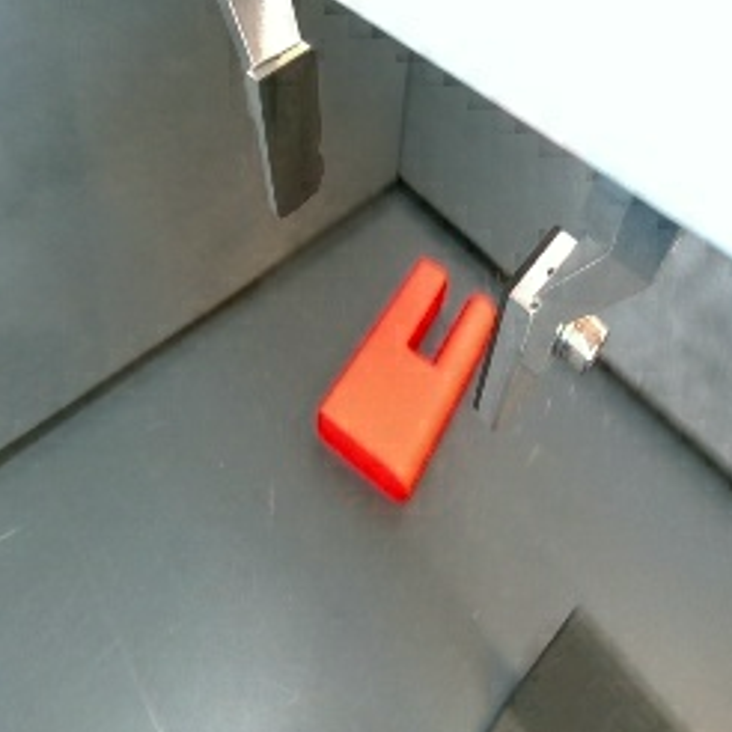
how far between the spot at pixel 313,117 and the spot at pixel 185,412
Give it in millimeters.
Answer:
It comes to 139 mm.
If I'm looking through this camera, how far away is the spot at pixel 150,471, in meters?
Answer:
Close to 0.219 m.
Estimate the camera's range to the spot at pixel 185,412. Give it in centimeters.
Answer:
The spot at pixel 185,412 sits about 23.6 cm away.
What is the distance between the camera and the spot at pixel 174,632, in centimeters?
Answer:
Somewhere near 18.7 cm.
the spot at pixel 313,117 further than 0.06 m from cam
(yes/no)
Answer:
yes
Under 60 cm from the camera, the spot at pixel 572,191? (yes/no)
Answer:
yes
